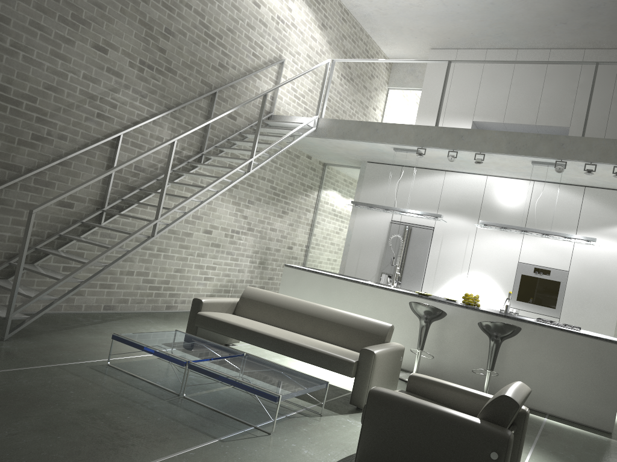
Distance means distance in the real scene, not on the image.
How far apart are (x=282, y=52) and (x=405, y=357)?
5.24 metres

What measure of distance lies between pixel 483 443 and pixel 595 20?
8.60 metres

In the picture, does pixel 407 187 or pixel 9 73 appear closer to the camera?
pixel 9 73

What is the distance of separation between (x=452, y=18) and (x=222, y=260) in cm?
619

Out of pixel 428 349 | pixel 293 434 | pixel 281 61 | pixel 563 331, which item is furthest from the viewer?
pixel 281 61

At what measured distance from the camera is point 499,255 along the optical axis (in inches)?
325

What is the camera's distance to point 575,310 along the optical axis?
7.66 meters

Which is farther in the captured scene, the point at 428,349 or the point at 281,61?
the point at 281,61

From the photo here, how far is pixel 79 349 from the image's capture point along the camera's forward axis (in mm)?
4705

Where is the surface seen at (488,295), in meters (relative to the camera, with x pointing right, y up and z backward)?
(2.78, -1.00, -8.24)

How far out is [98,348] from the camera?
4.87 metres

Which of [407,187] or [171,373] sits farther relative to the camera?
[407,187]

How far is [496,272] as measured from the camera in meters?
8.24

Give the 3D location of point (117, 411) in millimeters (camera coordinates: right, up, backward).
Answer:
(-1232, -1169, -3451)

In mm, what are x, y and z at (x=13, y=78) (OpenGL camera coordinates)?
(-2811, 1456, -5092)

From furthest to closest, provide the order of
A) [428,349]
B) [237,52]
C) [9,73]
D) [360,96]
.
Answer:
1. [360,96]
2. [237,52]
3. [428,349]
4. [9,73]

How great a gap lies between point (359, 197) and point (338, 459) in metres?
6.44

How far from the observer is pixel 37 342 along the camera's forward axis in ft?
15.2

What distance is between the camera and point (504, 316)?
6.32 metres

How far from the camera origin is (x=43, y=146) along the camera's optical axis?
5472 mm

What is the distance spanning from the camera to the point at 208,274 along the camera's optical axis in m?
8.11

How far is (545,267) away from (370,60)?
4.05 meters

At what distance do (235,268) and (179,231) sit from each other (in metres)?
1.53
